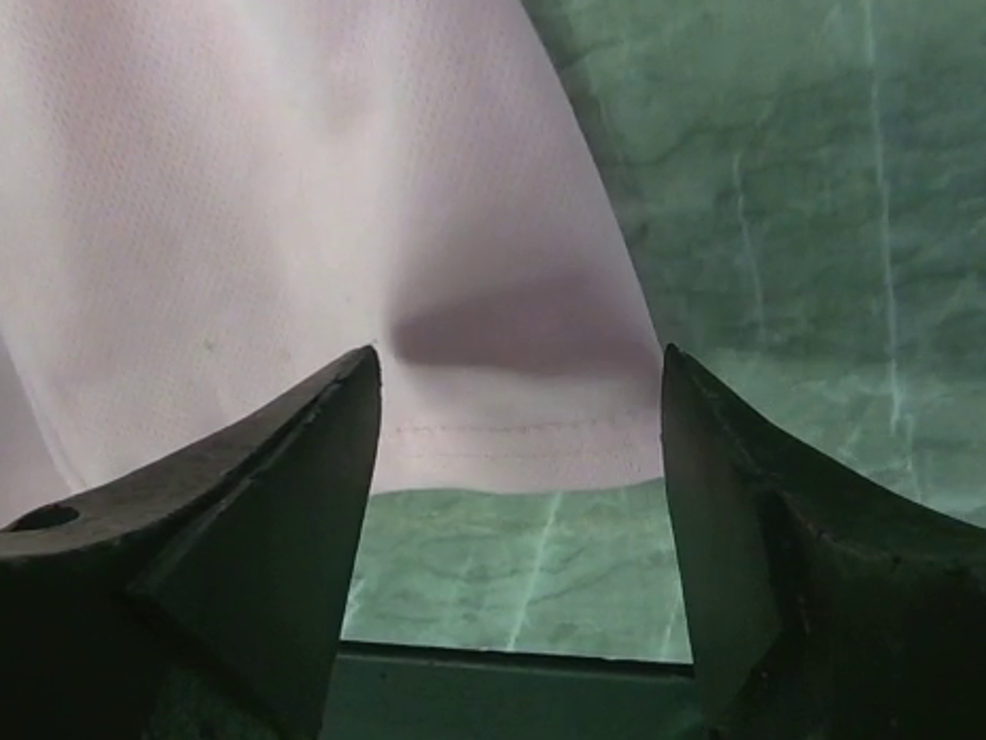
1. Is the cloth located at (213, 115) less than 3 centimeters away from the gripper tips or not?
no
